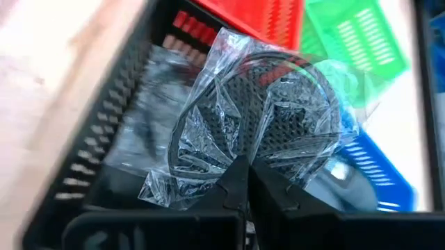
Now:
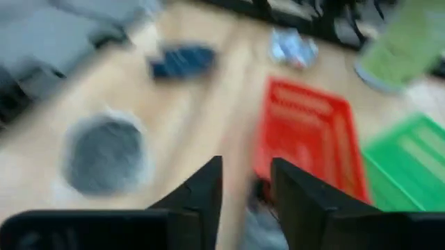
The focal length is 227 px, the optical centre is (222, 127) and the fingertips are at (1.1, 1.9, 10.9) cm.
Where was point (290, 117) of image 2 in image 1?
out of view
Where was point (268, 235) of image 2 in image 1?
[169, 88]
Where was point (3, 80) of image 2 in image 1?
out of view
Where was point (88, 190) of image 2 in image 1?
out of view
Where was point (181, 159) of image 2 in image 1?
out of view
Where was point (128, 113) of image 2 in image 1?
out of view
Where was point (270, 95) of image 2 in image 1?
out of view
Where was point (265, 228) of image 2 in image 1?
[166, 74]
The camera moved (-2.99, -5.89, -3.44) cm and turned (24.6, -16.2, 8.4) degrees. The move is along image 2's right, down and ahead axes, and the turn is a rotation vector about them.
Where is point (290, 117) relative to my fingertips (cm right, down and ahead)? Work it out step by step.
In image 1: out of view, so can't triangulate
Depth ≈ 33.5 cm
Right of the camera = (x − centre x) × depth ÷ focal length = (290 − 222) × 33.5 ÷ 227 = 10.0 cm
Down from the camera = (y − centre y) × depth ÷ focal length = (117 − 127) × 33.5 ÷ 227 = -1.5 cm
From the fingertips = (right, down, depth) − fingertips = (10.0, -1.5, 33.5) − (1.1, 1.9, 10.9) = (8.9, -3.4, 22.6) cm
Would closing now pinch that exact spot? no
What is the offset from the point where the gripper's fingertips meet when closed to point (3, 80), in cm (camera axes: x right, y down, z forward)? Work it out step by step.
In image 1: out of view, so can't triangulate
Depth ≈ 22.3 cm
Right of the camera ≈ -21.9 cm
Down from the camera ≈ -4.7 cm
From the fingertips = (right, down, depth) − fingertips = (-21.9, -4.7, 22.3) − (1.1, 1.9, 10.9) = (-23.0, -6.6, 11.4) cm
Would closing now pinch that exact spot? no
